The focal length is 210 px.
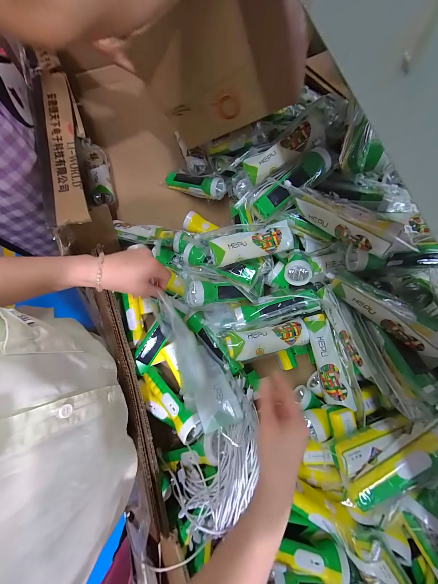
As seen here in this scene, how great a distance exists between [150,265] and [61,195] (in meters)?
0.259

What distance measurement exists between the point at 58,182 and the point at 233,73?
36.7cm

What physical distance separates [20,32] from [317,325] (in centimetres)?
55.5

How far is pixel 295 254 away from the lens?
1.470 feet

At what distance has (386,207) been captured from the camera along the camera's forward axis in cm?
38.2

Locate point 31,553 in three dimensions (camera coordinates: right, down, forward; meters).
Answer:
(-0.124, 0.172, 0.141)

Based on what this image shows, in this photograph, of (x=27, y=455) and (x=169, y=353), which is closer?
(x=27, y=455)

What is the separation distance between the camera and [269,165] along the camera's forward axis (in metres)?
0.459

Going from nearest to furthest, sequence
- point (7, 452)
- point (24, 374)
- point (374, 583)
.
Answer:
1. point (7, 452)
2. point (24, 374)
3. point (374, 583)

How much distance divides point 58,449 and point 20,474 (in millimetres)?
27

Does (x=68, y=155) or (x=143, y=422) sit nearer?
(x=143, y=422)

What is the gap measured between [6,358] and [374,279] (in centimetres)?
50.6

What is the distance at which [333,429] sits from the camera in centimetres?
38.1

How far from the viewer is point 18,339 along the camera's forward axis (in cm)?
19.8

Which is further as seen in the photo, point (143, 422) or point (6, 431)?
point (143, 422)

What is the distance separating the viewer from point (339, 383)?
15.27 inches

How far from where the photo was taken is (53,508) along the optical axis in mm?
162

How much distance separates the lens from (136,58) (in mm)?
401

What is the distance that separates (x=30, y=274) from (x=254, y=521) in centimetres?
39.7

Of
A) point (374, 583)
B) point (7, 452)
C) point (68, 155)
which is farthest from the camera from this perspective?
point (68, 155)

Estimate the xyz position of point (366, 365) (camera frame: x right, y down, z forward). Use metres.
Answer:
(0.237, 0.118, 0.343)

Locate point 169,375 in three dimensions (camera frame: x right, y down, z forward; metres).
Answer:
(-0.112, 0.192, 0.491)

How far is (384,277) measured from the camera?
377mm
